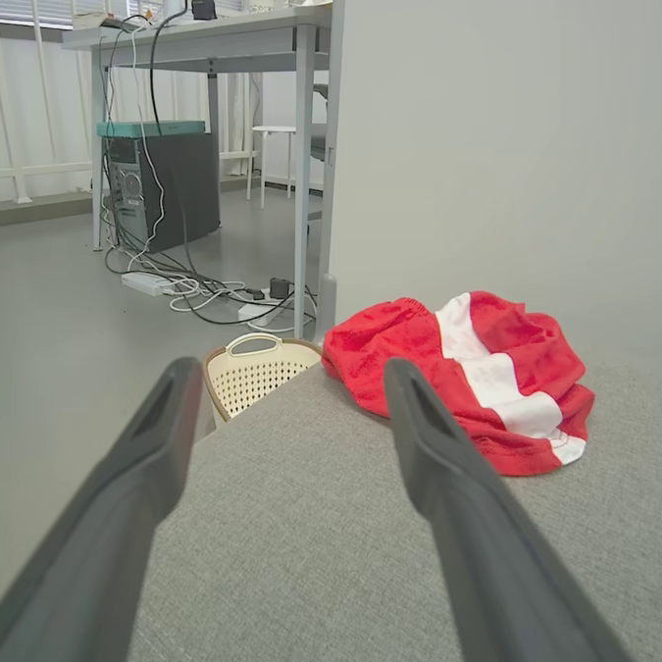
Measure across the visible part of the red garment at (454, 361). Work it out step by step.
True span ≈ 21.3 cm
Edges: (356, 314), (584, 423)
Apparent span = √((584 − 356)² + (423 − 314)²) = 253 px
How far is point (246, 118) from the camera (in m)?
3.223
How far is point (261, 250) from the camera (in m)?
2.028
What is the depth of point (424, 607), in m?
0.235
